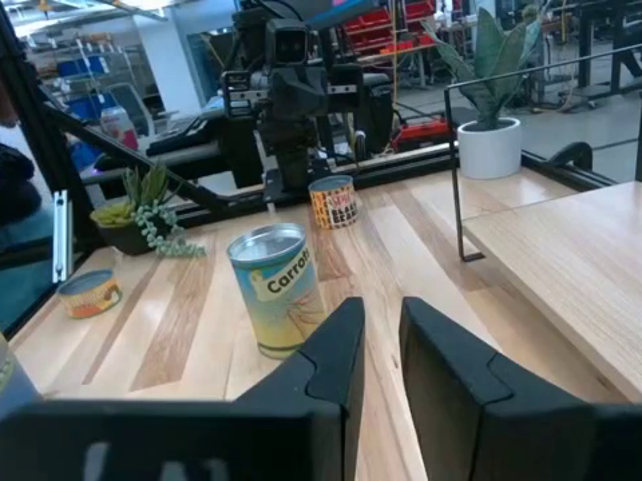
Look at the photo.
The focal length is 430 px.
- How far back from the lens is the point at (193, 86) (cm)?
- 410.7 cm
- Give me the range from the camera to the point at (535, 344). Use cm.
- 32.1 cm
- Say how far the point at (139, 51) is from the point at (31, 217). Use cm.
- 376.8 cm
